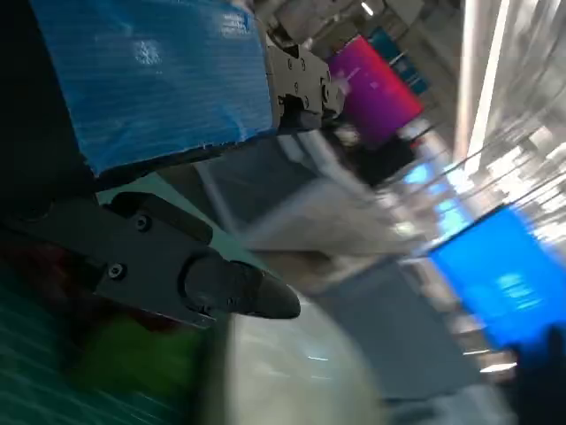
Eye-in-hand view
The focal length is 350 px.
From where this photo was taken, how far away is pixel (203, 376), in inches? 11.0
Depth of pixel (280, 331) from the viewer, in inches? 16.0
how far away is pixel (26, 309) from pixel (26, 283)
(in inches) 0.7
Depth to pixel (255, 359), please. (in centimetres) 33.8
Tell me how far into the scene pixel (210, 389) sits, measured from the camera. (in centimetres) 27.3
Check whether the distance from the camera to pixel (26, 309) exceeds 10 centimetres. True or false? True
